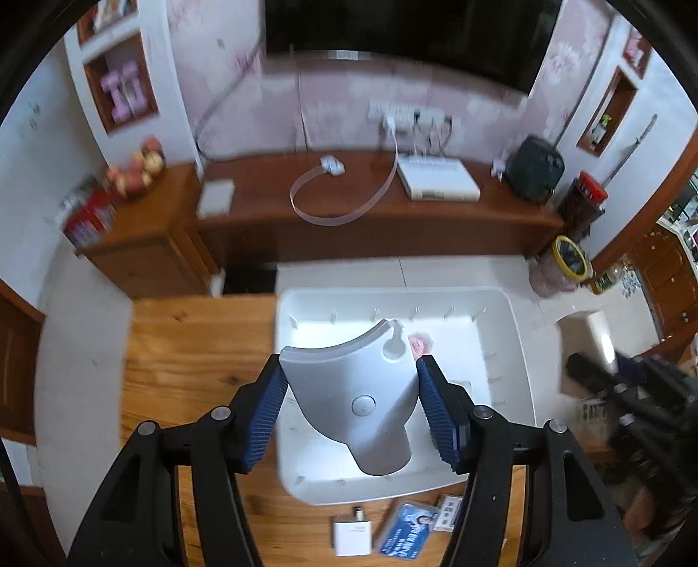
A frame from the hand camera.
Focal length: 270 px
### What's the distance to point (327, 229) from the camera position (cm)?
I'd say 96 cm.

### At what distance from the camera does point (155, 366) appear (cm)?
I'd estimate 32 cm.

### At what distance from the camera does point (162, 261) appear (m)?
Approximately 0.76 m.

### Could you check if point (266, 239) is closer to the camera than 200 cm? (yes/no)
yes

